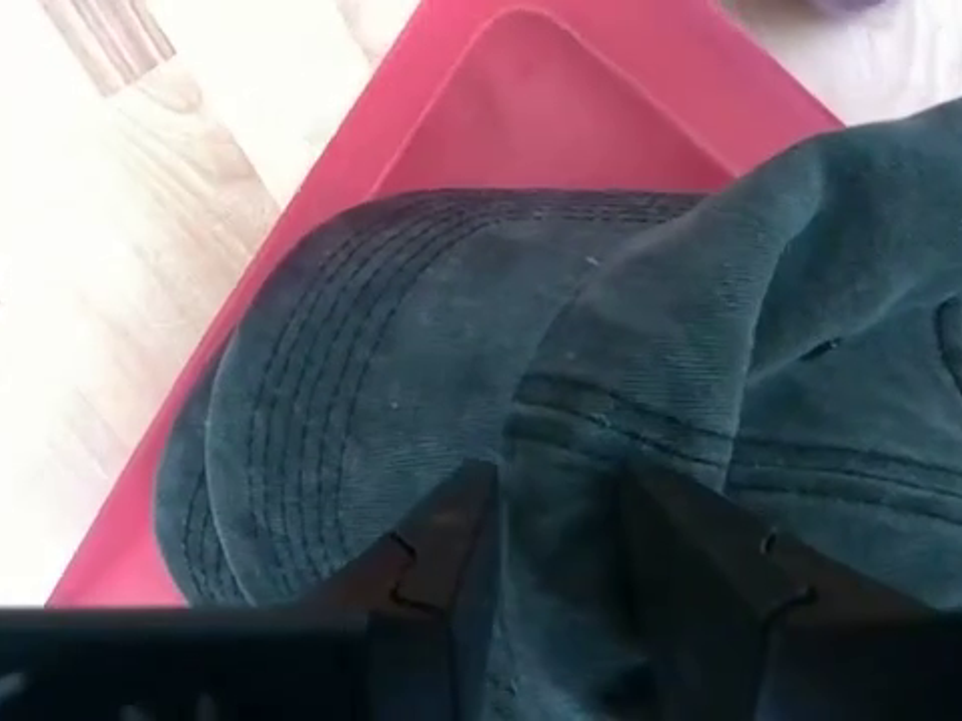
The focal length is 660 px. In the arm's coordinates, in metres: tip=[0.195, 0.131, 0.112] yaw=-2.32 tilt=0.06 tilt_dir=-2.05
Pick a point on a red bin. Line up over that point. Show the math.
Red bin: pixel (514, 83)
Where the gripper would land: (562, 476)
Gap right in the picture ≈ 0.002 m
Gap up in the picture ≈ 0.069 m
Picture right, in the arm's axes = (cos(yaw), sin(yaw)) = (cos(-2.32), sin(-2.32)) = (-0.681, -0.732)
Picture up, in the arm's axes = (-sin(yaw), cos(yaw)) = (0.732, -0.681)
Move = gap right · picture right + gap up · picture up = 0.002 · (-0.681, -0.732) + 0.069 · (0.732, -0.681) = (0.049, -0.048) m
Target = tip + move = (0.195, 0.131) + (0.049, -0.048) = (0.244, 0.083) m
Length of the move = √(0.049² + (-0.048)²) = 0.069 m
Lined up already (within 0.02 m)? 0.069 ≥ 0.02, so no
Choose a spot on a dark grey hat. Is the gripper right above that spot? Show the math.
Dark grey hat: pixel (654, 341)
Where the gripper would land: (562, 476)
Gap right in the picture ≈ 0.012 m
Gap up in the picture ≈ 0.025 m
Picture right, in the arm's axes = (cos(yaw), sin(yaw)) = (cos(-2.32), sin(-2.32)) = (-0.681, -0.732)
Picture up, in the arm's axes = (-sin(yaw), cos(yaw)) = (0.732, -0.681)
Move = gap right · picture right + gap up · picture up = 0.012 · (-0.681, -0.732) + 0.025 · (0.732, -0.681) = (0.010, -0.026) m
Target = tip + move = (0.195, 0.131) + (0.010, -0.026) = (0.205, 0.105) m
Length of the move = √(0.010² + (-0.026)²) = 0.028 m
Lined up (within 0.02 m)? 0.028 ≥ 0.02, so no
